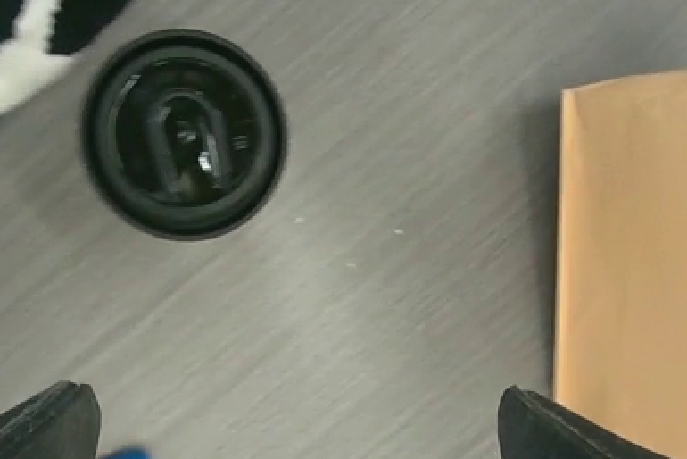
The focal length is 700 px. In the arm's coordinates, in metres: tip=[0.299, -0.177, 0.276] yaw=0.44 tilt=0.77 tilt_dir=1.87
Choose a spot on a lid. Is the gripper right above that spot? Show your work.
Lid: at (186, 129)
Spot straight below the gripper: (235, 291)
Offset right in the image ~ -0.025 m
Offset up in the image ~ 0.077 m
Image right, in the arm's axes = (cos(yaw), sin(yaw)) = (cos(0.44), sin(0.44)) = (0.905, 0.426)
Image up, in the arm's axes = (-sin(yaw), cos(yaw)) = (-0.426, 0.905)
Move = offset right * image right + offset up * image up = -0.025 * (0.905, 0.426) + 0.077 * (-0.426, 0.905) = (-0.055, 0.059) m
Goal = tip + move = (0.299, -0.177) + (-0.055, 0.059) = (0.244, -0.118) m
Length of the move = sqrt((-0.055)**2 + 0.059**2) = 0.081 m
Lined up (within 0.02 m)? 0.081 >= 0.02, so no
